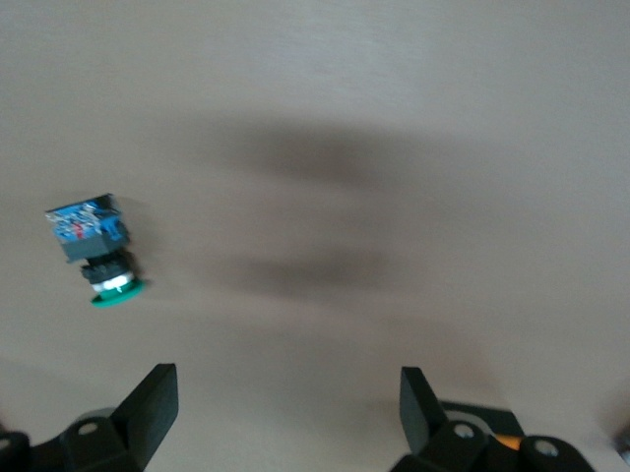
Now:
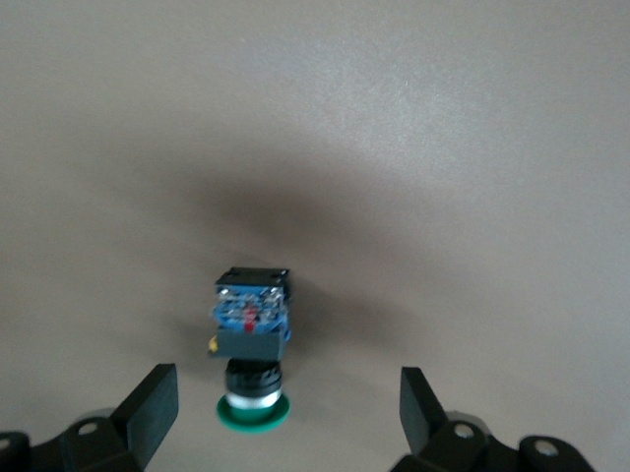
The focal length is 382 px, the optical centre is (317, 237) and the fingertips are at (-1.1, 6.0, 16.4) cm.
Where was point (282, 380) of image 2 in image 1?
[130, 267]
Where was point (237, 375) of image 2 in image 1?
[88, 269]
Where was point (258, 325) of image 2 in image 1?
[85, 231]
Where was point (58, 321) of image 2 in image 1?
out of view
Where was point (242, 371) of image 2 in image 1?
[91, 266]
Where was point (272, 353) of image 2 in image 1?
[104, 248]
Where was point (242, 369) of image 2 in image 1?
[92, 264]
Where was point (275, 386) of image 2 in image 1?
[119, 272]
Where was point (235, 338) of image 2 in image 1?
[76, 245]
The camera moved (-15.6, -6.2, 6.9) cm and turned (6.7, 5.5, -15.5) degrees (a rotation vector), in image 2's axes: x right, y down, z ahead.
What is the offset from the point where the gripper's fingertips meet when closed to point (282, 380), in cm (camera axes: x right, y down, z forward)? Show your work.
In image 1: (130, 267)
Lens distortion: small
Corrected for the turn = (130, 267) rotated by (-6.7, -5.5, 15.5) degrees = (73, 255)
Shift in x = 73 - 282 = -209 px
Pixels from centre = 73 - 317 = -244 px
Depth = (focal length * move right - pixels from centre * move ahead) / shift = (382 * (-15.6) - (-244) * 6.9) / (-209) = (-5959.2 - (-1683.6)) / (-209) = -4275.6 / (-209) = 20.5 cm
Right of the camera = (x - centre x) * depth / focal length = (282 - 317) * 20.5 / 382 = -1.9 cm
Down from the camera = (y - centre y) * depth / focal length = (380 - 237) * 20.5 / 382 = 7.7 cm
Offset = (right, down, depth) - fingertips = (-1.9, 7.7, 20.5) - (-1.1, 6.0, 16.4) = (-0.8, 1.7, 4.1) cm
Would the fingertips close on that exact spot? no
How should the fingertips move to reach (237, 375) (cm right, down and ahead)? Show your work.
In image 1: (88, 269)
Lens distortion: small
Corrected for the turn = (88, 269) rotated by (-6.7, -5.5, 15.5) degrees = (27, 245)
Shift in x = 27 - 237 = -210 px
Pixels from centre = 27 - 317 = -290 px
Depth = (focal length * move right - pixels from centre * move ahead) / shift = (382 * (-15.6) - (-290) * 6.9) / (-210) = (-5959.2 - (-2001)) / (-210) = -3958.2 / (-210) = 18.8 cm
Right of the camera = (x - centre x) * depth / focal length = (237 - 317) * 18.8 / 382 = -3.9 cm
Down from the camera = (y - centre y) * depth / focal length = (375 - 237) * 18.8 / 382 = 6.8 cm
Offset = (right, down, depth) - fingertips = (-3.9, 6.8, 18.8) - (-1.1, 6.0, 16.4) = (-2.8, 0.8, 2.4) cm
Would the fingertips close on that exact spot? no
